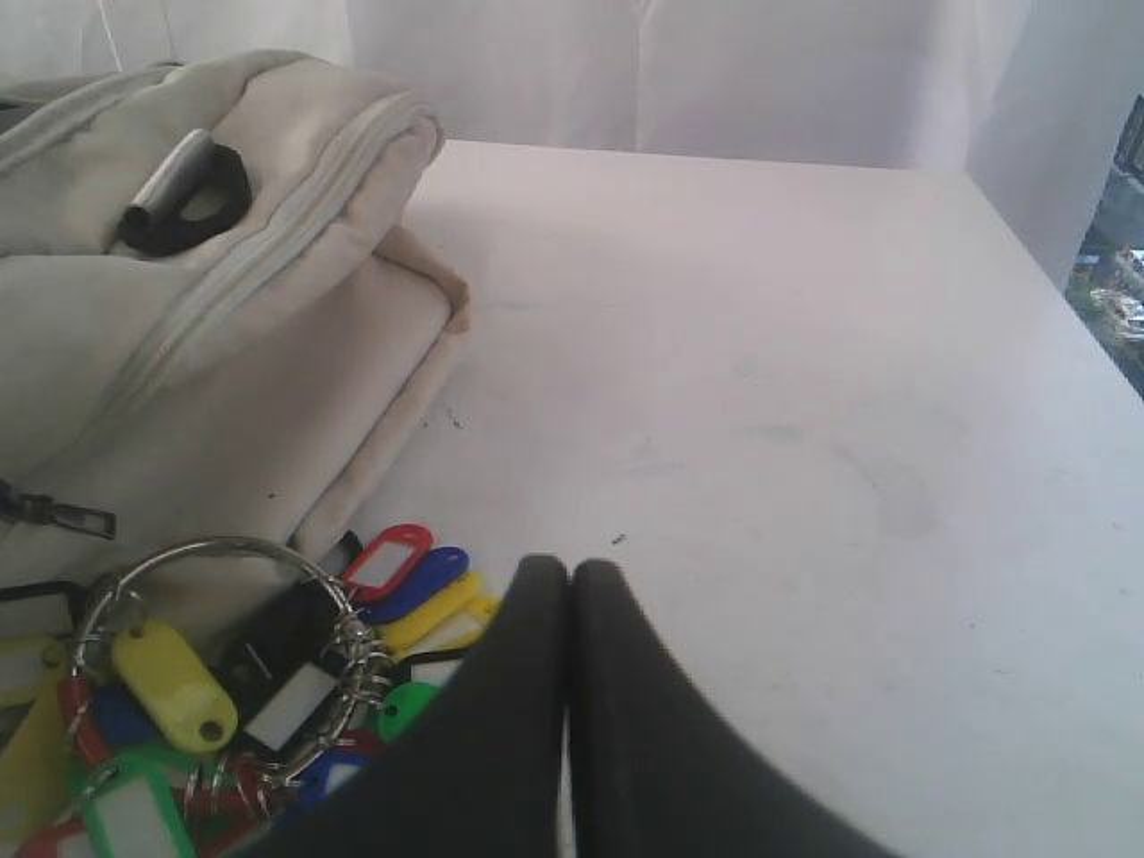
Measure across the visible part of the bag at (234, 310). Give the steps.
True span ≈ 17.0 cm
Edges: (234, 58), (234, 533)
Apparent span = 533 − 58 = 475 px
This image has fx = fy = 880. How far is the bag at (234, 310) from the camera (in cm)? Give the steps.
Distance from the camera = focal length × true span ÷ apparent span = 880 × 17.0 ÷ 475 = 31.5 cm
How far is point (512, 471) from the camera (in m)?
0.384
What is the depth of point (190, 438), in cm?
31.8
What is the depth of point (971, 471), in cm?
39.3
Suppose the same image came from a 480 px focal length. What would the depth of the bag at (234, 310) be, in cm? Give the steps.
Distance from the camera = focal length × true span ÷ apparent span = 480 × 17.0 ÷ 475 = 17.2 cm
